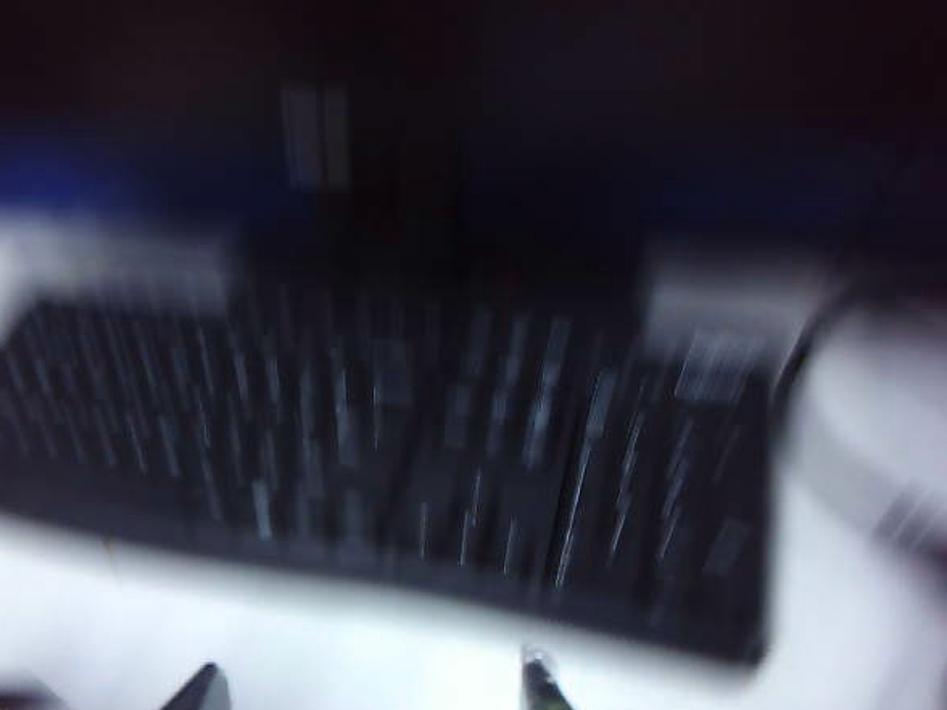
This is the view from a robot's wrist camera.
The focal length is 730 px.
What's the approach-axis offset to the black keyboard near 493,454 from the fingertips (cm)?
Still 19.5 centimeters.
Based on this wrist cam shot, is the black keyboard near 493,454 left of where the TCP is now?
No
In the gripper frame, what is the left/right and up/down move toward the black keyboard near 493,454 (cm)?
Go 2.8 centimeters right and 11.2 centimeters down.
